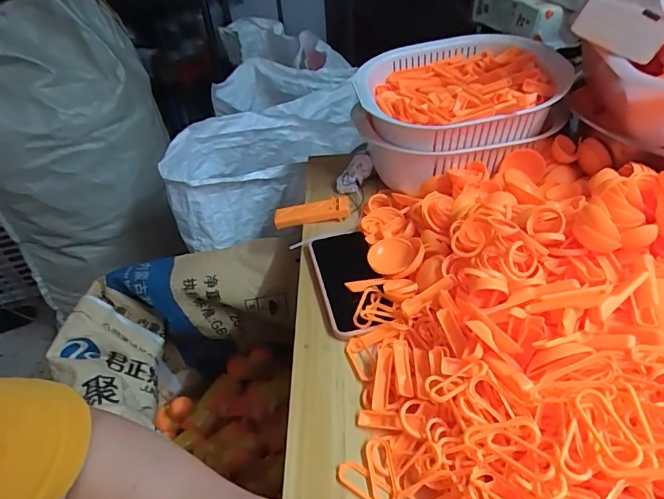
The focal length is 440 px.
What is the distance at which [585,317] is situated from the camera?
36.3cm

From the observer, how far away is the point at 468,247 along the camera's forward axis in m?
0.463

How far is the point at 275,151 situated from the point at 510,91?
0.572 m

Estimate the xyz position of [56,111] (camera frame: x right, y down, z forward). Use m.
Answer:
(-0.629, -0.316, 1.006)

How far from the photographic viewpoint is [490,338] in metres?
0.373

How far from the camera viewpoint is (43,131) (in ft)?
3.283

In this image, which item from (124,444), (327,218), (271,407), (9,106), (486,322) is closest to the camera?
(124,444)

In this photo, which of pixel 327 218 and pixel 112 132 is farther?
pixel 112 132

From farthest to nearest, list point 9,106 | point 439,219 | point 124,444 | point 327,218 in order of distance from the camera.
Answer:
point 9,106 > point 327,218 > point 439,219 > point 124,444

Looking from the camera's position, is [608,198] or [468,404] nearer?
[468,404]

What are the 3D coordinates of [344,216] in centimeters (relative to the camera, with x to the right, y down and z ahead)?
(1.8, -4.8, 63.0)

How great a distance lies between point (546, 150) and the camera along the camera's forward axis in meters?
0.601

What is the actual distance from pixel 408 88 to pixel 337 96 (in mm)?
397

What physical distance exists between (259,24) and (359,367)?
152.8cm

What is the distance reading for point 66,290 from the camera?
1.255m

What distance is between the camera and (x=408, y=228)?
0.560 m

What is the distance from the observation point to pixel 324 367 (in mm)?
464

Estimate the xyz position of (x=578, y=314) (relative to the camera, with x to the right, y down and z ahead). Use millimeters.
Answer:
(206, 54, 366)

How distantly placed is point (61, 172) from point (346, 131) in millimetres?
674

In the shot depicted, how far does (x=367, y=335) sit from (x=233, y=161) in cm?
66.0

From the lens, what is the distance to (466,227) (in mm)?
478

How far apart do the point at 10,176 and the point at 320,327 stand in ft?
3.110
